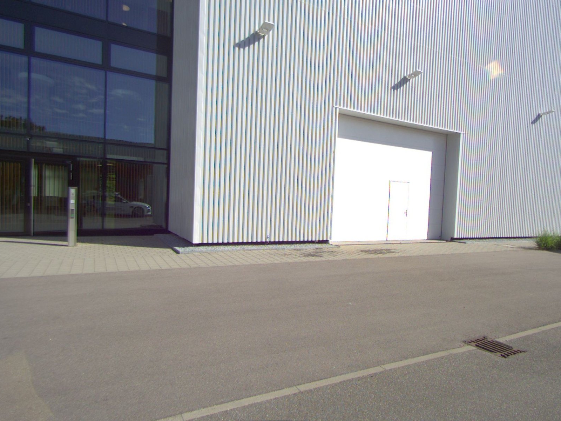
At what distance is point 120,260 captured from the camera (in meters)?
7.45

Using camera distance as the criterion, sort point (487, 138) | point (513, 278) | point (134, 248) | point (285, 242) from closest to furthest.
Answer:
point (513, 278) < point (134, 248) < point (285, 242) < point (487, 138)

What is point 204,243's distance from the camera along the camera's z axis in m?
9.55

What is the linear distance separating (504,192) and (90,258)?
56.6ft

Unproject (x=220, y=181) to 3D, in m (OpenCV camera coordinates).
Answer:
(-1.69, -0.78, 9.63)

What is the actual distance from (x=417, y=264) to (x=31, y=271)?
8164 millimetres

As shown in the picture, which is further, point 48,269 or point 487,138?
point 487,138

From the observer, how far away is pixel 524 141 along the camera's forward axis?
16831 mm

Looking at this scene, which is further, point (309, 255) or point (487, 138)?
point (487, 138)

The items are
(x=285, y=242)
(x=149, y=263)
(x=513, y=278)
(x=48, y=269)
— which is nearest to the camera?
(x=48, y=269)

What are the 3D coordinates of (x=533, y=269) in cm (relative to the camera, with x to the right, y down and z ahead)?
(652, 146, 889)

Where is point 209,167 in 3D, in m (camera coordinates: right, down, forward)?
(-1.95, -1.14, 9.47)

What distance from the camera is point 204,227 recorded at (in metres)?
9.52

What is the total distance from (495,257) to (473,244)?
2.82m

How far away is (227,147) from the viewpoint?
9.68 m

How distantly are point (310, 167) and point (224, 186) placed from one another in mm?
2966

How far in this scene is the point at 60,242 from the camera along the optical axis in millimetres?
9215

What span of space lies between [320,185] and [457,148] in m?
7.12

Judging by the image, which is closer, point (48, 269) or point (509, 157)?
point (48, 269)

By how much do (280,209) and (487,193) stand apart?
1072cm

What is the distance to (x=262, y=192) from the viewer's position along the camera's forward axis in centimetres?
1026

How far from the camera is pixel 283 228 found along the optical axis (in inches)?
421

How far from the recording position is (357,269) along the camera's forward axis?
299 inches
